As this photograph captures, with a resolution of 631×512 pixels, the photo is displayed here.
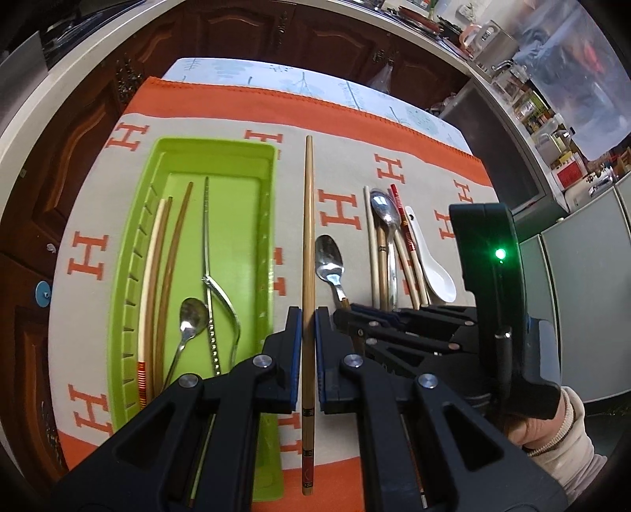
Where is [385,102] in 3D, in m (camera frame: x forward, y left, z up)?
(0.407, -0.153, 0.290)

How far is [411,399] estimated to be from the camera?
2.41 inches

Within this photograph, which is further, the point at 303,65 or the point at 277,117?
the point at 303,65

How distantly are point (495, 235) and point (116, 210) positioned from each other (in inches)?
11.47

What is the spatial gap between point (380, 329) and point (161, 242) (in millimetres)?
192

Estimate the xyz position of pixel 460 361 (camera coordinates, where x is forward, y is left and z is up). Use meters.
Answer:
(0.091, -0.072, -0.055)

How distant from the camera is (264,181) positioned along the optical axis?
0.226 m

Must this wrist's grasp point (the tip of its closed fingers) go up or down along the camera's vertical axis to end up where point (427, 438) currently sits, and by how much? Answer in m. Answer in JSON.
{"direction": "down", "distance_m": 0.018}

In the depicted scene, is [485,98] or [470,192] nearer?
[470,192]

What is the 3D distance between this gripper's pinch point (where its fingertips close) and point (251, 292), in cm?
8.4

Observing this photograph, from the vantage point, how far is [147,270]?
17.3 cm

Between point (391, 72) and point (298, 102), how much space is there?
27.53 inches

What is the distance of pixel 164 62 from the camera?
0.446 metres

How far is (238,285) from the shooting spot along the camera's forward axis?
19.9 cm

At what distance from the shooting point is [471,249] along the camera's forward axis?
9.0 cm

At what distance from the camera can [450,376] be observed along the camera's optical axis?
8.4 cm

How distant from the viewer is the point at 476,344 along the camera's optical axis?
0.323 feet

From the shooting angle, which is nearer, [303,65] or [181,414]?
[181,414]

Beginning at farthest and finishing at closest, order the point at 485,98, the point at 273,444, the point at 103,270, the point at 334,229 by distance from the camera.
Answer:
the point at 485,98
the point at 334,229
the point at 103,270
the point at 273,444

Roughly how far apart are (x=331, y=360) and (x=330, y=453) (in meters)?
0.168

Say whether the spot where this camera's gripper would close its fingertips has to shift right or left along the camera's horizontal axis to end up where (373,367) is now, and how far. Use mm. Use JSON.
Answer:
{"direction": "right", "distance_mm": 22}

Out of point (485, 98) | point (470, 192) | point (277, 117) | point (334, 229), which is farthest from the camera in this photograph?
point (485, 98)

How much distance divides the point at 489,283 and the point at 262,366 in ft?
0.319

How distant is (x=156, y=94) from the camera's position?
239 mm

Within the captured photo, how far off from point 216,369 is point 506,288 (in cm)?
19.7

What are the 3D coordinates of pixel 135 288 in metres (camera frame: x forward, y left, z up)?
(0.155, 0.138, -0.032)

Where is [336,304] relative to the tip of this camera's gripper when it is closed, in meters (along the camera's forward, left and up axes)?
(0.089, -0.025, -0.018)
